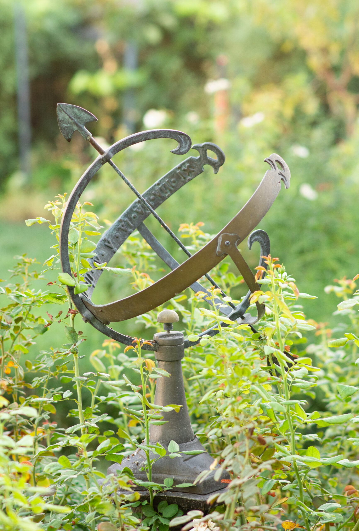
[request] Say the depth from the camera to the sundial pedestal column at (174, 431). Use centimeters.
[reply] Depth: 118.7 centimeters.
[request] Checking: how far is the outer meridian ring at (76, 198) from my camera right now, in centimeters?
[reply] That's 113.5 centimeters.
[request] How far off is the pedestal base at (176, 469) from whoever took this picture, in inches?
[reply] Depth: 45.0 inches.
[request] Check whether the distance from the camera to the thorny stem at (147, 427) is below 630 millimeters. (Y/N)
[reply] N.
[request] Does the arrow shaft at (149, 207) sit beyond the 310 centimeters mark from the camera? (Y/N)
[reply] N.
